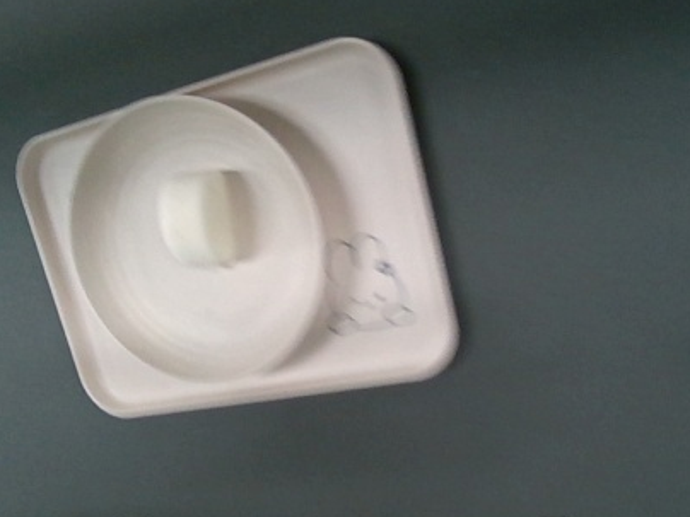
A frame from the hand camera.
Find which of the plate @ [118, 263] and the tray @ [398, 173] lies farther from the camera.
plate
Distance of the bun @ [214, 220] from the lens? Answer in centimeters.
43.2
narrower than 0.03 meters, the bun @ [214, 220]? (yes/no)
No.
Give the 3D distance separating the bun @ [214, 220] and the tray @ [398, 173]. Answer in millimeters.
124
